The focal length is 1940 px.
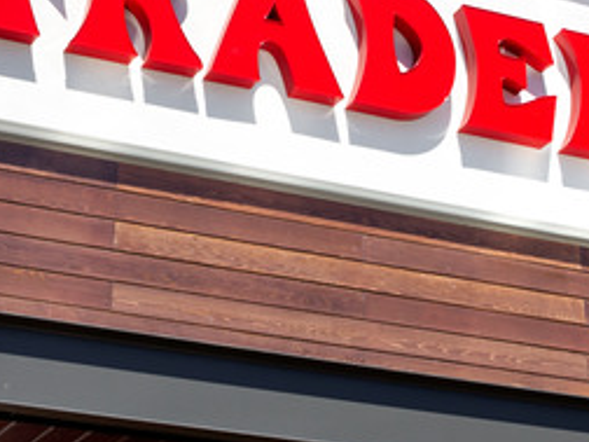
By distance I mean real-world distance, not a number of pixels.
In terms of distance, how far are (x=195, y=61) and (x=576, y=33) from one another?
2.35 meters

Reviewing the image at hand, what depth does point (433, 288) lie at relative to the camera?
1001 centimetres

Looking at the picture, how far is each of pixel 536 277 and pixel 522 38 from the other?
1.35 meters

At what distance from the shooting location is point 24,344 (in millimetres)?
6734

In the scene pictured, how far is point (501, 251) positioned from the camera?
1027 centimetres

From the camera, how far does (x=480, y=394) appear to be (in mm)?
7461

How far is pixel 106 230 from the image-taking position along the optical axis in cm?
941

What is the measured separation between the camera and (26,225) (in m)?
9.26

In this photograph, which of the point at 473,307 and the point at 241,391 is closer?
the point at 241,391

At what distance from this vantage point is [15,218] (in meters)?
9.25

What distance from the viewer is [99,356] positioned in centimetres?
683

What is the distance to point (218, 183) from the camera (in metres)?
9.72

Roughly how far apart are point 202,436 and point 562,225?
393cm

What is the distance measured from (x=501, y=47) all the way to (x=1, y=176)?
292cm

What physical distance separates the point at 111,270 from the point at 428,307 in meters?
1.68

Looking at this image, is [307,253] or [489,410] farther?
[307,253]

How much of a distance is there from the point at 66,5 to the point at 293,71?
1177mm

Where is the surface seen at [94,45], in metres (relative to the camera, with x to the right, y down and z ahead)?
(-0.96, -0.85, 9.54)

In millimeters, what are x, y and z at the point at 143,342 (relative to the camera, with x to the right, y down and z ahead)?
(-523, 425, 6896)

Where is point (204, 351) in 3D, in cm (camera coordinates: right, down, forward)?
(-32, 47, 700)

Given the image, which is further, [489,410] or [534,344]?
[534,344]
